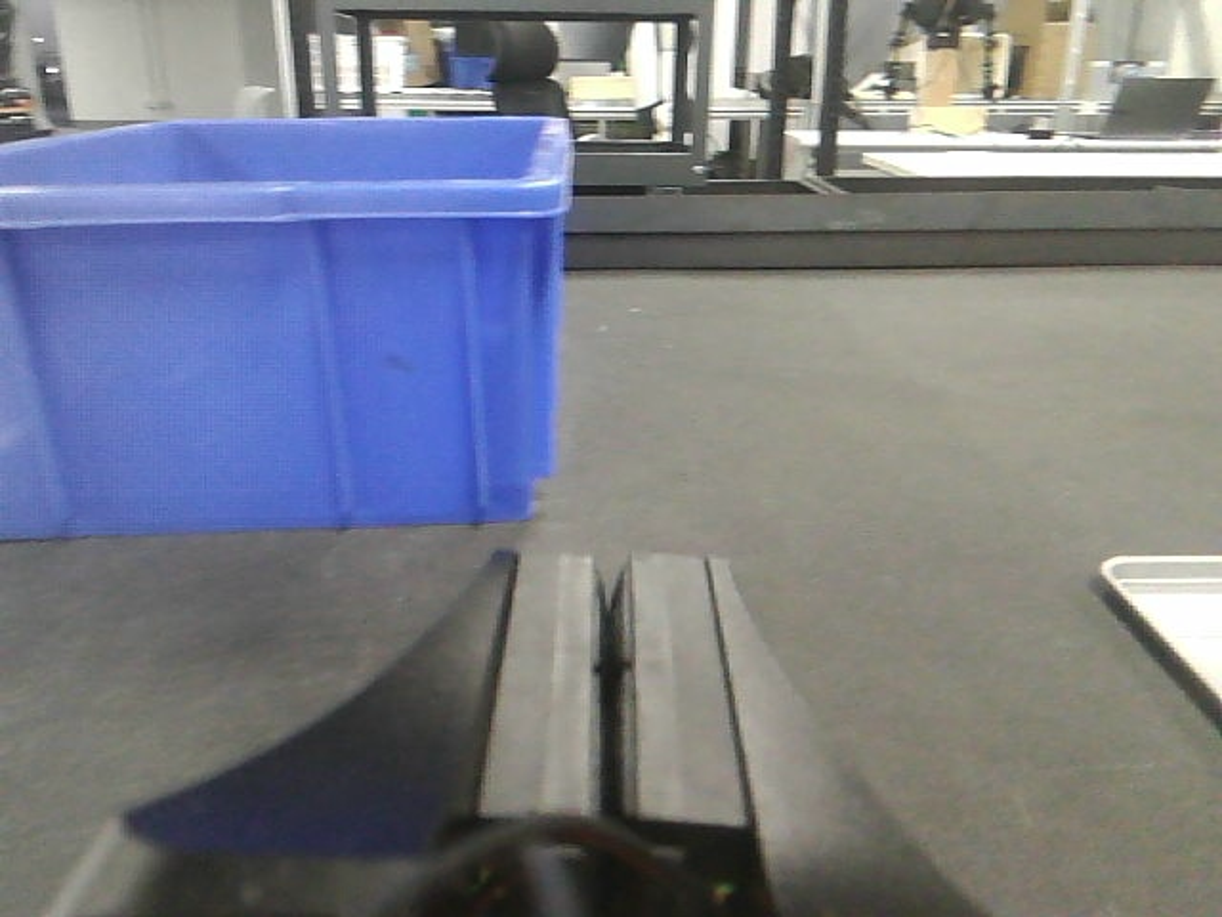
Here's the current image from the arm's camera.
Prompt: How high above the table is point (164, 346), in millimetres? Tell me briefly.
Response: It's 96 mm up.

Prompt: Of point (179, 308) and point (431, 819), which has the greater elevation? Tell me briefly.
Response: It's point (431, 819).

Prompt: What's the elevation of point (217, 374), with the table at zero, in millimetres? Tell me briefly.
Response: It's 82 mm up.

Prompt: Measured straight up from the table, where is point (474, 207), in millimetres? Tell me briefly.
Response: Its height is 158 mm.

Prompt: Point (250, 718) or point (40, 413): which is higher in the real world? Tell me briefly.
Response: Point (40, 413) is higher.

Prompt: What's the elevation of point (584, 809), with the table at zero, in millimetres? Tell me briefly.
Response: It's 166 mm up.

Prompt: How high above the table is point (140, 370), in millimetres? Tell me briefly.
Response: Its height is 85 mm.

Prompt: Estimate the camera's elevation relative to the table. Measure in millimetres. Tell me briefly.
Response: The camera is at 223 mm.

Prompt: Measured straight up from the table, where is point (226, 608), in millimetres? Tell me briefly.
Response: Its height is 0 mm.

